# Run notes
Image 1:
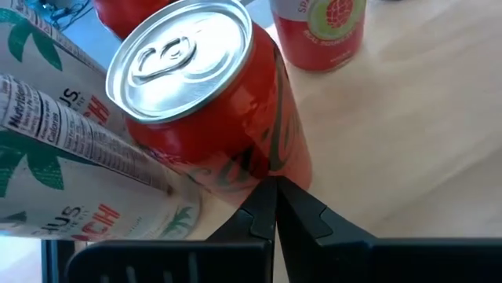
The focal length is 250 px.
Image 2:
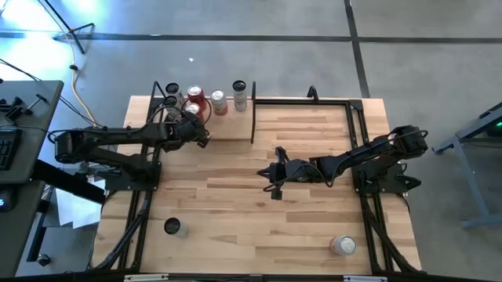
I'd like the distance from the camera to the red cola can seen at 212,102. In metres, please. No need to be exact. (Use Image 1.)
roughly 0.08 m
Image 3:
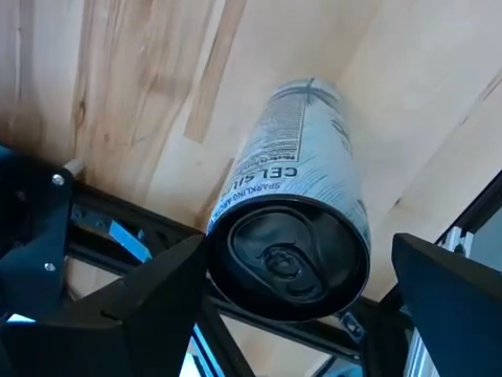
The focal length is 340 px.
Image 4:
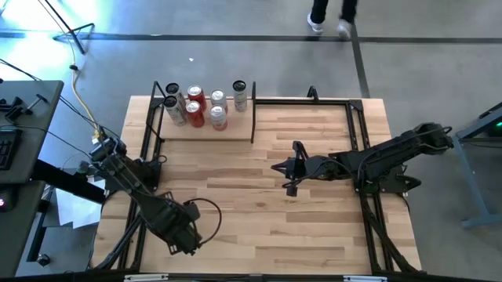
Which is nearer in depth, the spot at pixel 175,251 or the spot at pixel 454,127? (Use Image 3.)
the spot at pixel 175,251
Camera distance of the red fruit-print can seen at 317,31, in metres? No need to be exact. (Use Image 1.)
roughly 0.16 m
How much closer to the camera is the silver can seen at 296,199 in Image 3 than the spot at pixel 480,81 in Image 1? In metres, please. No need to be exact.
0.07 m
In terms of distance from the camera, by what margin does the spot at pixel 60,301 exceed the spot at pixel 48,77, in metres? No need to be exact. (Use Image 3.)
roughly 0.11 m
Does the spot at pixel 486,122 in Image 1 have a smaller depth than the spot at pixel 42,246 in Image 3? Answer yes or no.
yes
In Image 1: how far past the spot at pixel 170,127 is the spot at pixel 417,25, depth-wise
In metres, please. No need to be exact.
roughly 0.12 m
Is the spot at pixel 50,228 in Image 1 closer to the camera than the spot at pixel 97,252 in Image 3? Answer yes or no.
yes
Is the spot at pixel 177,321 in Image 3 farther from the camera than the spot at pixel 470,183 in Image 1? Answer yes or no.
no
